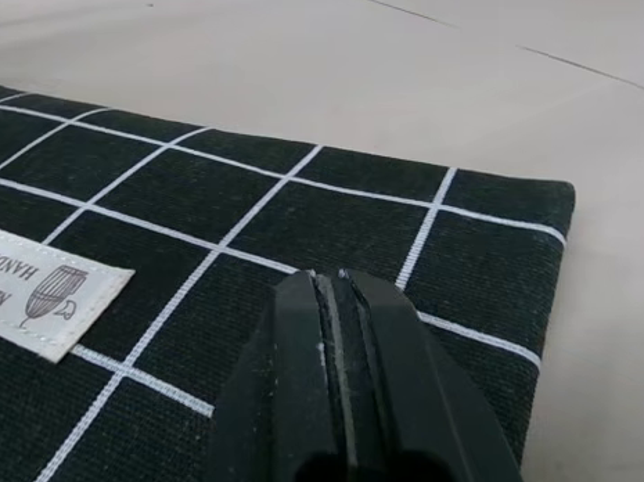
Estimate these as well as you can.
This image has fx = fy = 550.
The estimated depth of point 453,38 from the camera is 27.4 centimetres.
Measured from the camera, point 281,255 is 12.7 centimetres away.
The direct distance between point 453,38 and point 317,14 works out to 7.9 centimetres.
